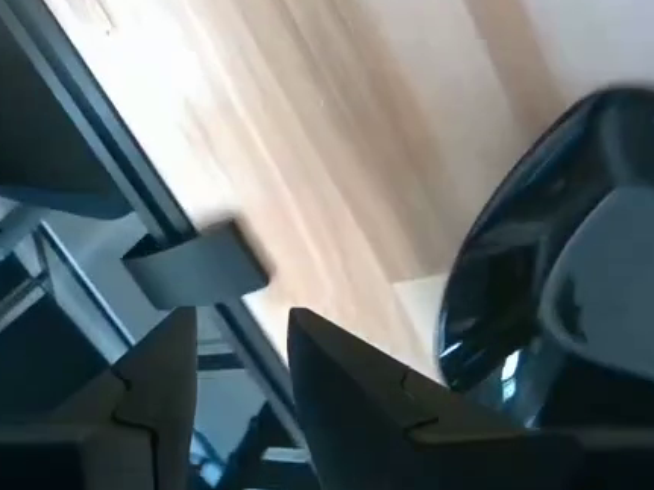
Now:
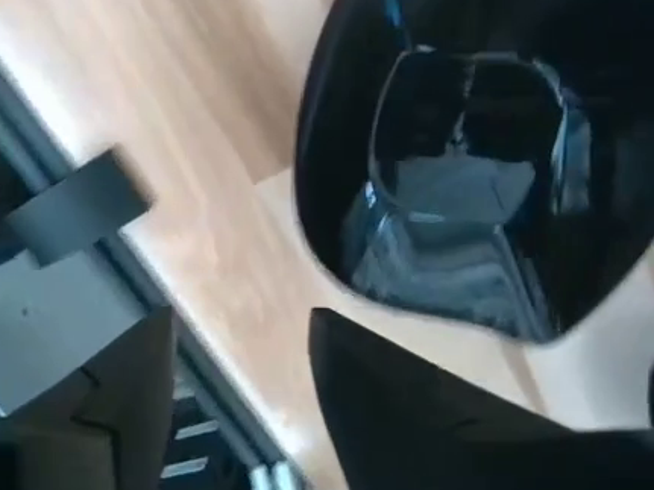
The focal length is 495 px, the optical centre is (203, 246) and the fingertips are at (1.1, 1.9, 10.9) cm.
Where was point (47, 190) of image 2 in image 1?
[168, 249]
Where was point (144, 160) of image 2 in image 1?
[266, 233]
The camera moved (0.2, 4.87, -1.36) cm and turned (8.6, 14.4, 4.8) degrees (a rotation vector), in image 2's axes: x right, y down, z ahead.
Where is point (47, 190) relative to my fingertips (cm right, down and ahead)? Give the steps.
In image 1: (168, 249)
Lens distortion: small
Without the rotation = (168, 249) rotated by (-8.6, -14.4, -4.8) degrees = (40, 335)
Disparity in y = 335 - 190 = 145 px
Pixels from centre = 335 - 246 = 89 px
Depth = (focal length * move down - pixels from centre * move ahead) / disparity = (495 * 4.87 - 89 * (-1.36)) / 145 = (2410.65 - (-121.04)) / 145 = 2531.69 / 145 = 17.5 cm
Right of the camera = (x - centre x) * depth / focal length = (47 - 203) * 17.5 / 495 = -5.5 cm
Down from the camera = (y - centre y) * depth / focal length = (190 - 246) * 17.5 / 495 = -2.0 cm
From the fingertips = (right, down, depth) - fingertips = (-5.5, -2.0, 17.5) - (1.1, 1.9, 10.9) = (-6.6, -3.9, 6.6) cm
Between the fingers? no
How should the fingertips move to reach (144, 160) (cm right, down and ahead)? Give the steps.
In image 1: (266, 233)
Lens distortion: small
Without the rotation = (266, 233) rotated by (-8.6, -14.4, -4.8) degrees = (143, 308)
Disparity in y = 308 - 160 = 148 px
Pixels from centre = 308 - 246 = 62 px
Depth = (focal length * move down - pixels from centre * move ahead) / disparity = (495 * 4.87 - 62 * (-1.36)) / 148 = (2410.65 - (-84.32)) / 148 = 2494.97 / 148 = 16.9 cm
Right of the camera = (x - centre x) * depth / focal length = (144 - 203) * 16.9 / 495 = -2.0 cm
Down from the camera = (y - centre y) * depth / focal length = (160 - 246) * 16.9 / 495 = -2.9 cm
From the fingertips = (right, down, depth) - fingertips = (-2.0, -2.9, 16.9) - (1.1, 1.9, 10.9) = (-3.1, -4.8, 6.0) cm
Between the fingers? no
